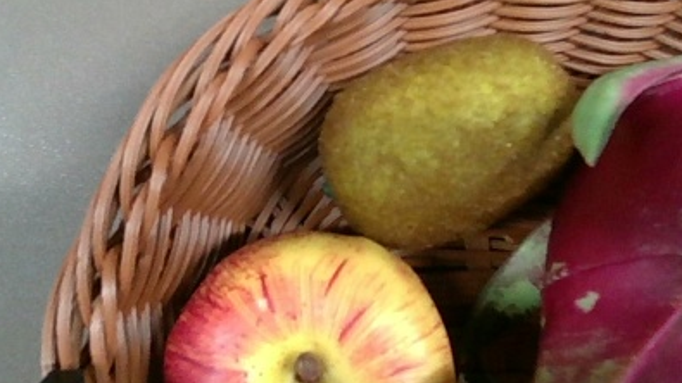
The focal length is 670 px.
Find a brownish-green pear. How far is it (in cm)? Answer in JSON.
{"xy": [449, 135], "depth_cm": 15.6}
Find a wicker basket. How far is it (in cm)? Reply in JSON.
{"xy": [209, 138], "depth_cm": 15.6}
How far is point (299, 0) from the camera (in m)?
0.153
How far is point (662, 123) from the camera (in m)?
0.147
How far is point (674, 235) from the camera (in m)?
0.138
